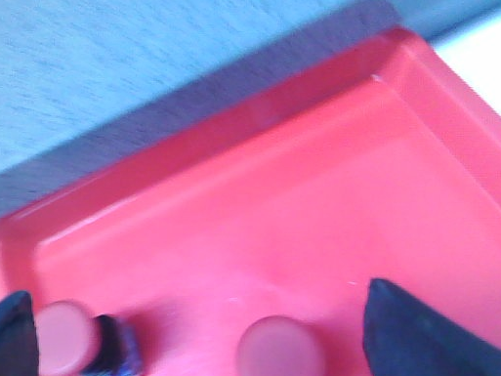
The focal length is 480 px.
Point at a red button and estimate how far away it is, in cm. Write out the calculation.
Location: (281, 362)
Edges: (237, 361), (324, 361)
Size in pixels = 324 - 237 = 87 px
Physical size ≈ 3.7 cm
Distance from the camera = focal length × physical size / size in pixels = 480 × 3.7 / 87 = 20.4 cm
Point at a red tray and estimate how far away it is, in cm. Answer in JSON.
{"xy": [361, 170], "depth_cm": 31.9}
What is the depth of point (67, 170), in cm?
28.9
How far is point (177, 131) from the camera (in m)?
0.300
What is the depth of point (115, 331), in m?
0.273
